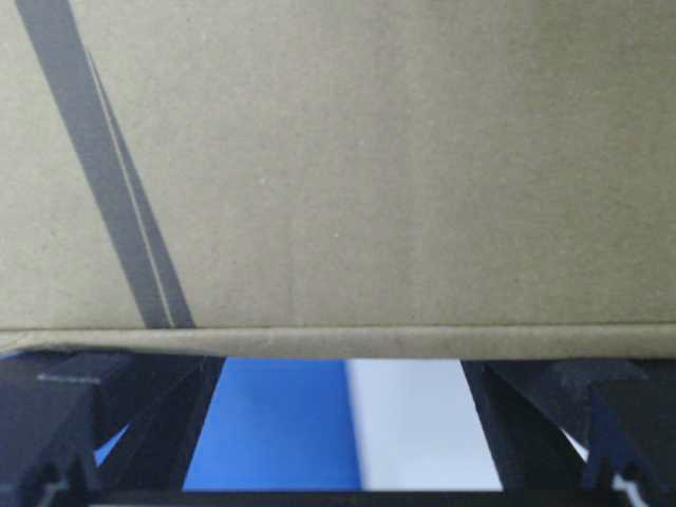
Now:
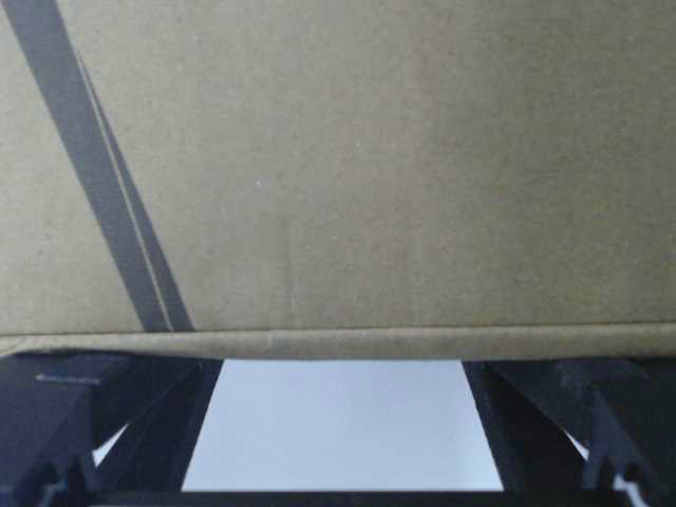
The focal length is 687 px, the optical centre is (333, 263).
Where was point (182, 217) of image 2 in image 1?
moved
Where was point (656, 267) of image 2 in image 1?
moved
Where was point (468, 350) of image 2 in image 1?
moved
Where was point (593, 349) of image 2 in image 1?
moved
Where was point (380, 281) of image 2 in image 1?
moved
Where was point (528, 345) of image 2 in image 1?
moved
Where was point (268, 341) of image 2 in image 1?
moved
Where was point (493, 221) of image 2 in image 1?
moved
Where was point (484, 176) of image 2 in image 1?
moved
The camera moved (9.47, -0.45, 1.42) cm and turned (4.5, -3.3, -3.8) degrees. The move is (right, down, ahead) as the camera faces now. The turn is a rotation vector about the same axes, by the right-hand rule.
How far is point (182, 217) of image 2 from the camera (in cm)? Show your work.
In image 1: it moved, so can't triangulate
Depth ~ 9.7 cm
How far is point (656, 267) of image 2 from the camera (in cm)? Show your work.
In image 1: it moved, so can't triangulate
Depth ~ 9.5 cm
